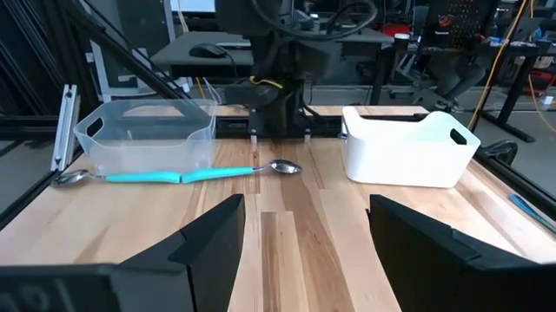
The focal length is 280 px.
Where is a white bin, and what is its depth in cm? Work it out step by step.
Pixel: (400, 152)
Edges: (345, 144), (474, 151)
Span in pixels = √((474 - 345)² + (151 - 144)²) = 129 px
Physical span ≈ 18.7 cm
Depth = focal length × physical span / span in pixels = 280 × 18.7 / 129 = 40.6 cm
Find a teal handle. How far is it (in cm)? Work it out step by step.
Pixel: (217, 172)
Edges: (182, 178), (252, 168)
Span in pixels = √((252 - 182)² + (178 - 168)²) = 71 px
Physical span ≈ 10.9 cm
Depth = focal length × physical span / span in pixels = 280 × 10.9 / 71 = 43.0 cm
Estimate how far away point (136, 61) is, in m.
0.492
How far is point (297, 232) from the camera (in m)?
0.354
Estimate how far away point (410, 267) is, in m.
0.077
